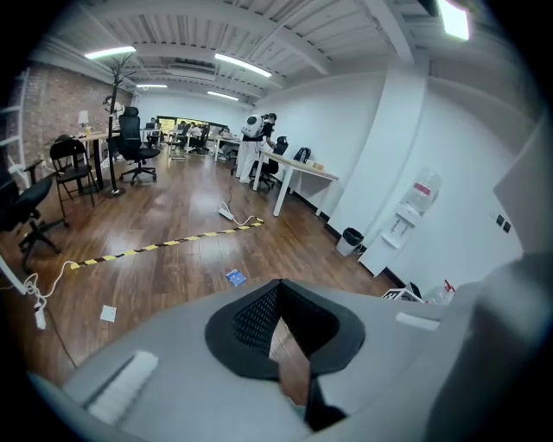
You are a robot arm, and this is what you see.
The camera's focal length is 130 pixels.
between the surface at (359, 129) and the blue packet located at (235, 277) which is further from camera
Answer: My answer is the surface at (359, 129).
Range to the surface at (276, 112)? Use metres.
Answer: Close to 3.272 metres.
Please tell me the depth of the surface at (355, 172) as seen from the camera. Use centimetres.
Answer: Maybe 150.6 centimetres.
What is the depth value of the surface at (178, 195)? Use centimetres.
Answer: That's 147.5 centimetres.
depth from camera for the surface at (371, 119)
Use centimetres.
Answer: About 134.7 centimetres.
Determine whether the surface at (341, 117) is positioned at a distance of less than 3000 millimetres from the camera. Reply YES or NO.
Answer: YES
